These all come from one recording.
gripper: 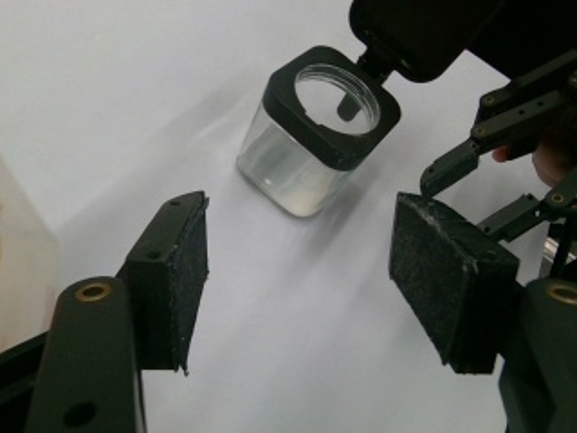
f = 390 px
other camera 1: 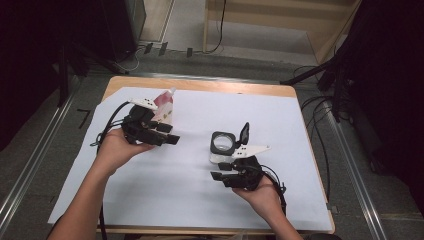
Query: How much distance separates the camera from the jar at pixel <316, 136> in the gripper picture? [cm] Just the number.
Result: 21.9
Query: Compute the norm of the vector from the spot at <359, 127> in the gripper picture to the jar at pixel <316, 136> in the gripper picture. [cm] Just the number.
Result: 5.3
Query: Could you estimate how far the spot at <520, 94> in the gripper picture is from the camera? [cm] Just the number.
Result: 24.5
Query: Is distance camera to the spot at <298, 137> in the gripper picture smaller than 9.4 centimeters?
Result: no
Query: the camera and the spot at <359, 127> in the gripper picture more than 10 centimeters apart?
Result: yes
